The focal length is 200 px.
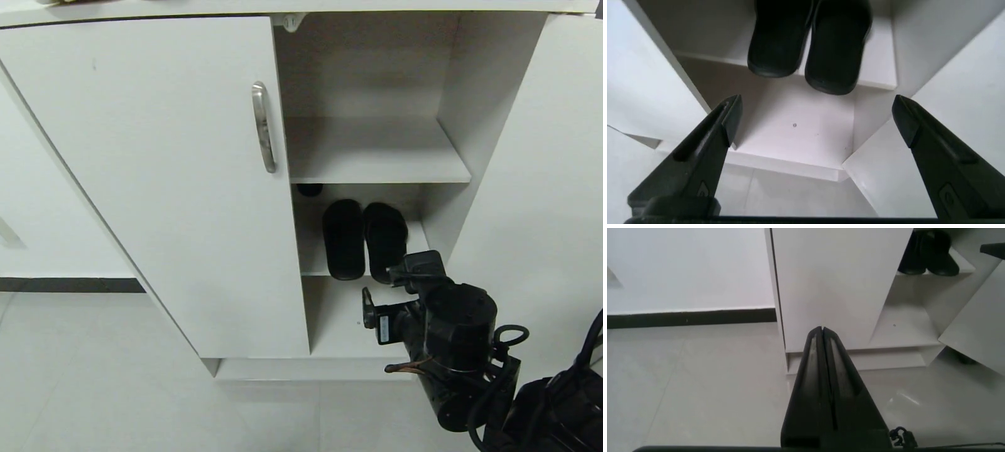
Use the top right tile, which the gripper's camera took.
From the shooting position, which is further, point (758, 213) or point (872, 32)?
point (758, 213)

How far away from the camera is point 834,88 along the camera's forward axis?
0.784 ft

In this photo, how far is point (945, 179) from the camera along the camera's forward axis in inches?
3.34

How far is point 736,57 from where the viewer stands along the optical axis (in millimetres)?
275

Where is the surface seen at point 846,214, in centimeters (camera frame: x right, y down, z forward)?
(9.8, 24.4, 48.0)

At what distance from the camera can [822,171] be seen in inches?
19.77

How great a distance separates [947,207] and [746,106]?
16.07 inches

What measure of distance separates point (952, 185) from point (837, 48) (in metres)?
0.207

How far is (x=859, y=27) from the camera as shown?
0.872ft

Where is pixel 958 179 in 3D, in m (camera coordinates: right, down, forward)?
(0.058, 0.026, 0.077)

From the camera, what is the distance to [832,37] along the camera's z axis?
26.1cm

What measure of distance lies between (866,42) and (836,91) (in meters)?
0.090

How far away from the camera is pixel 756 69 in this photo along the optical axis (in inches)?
9.91

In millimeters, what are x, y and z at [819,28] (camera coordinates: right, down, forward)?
(19, -110, 268)

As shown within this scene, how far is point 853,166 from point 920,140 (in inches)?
10.74

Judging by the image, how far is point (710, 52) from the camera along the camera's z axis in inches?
10.90

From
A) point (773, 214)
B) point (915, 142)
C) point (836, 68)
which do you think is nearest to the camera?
point (915, 142)

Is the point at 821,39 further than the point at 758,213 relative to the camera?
No

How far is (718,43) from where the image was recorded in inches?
11.16

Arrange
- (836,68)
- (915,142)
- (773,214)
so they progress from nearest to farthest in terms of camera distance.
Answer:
(915,142)
(836,68)
(773,214)

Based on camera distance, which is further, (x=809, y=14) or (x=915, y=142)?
(x=809, y=14)

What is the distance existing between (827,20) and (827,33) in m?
0.021

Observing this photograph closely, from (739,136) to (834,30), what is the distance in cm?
27.3
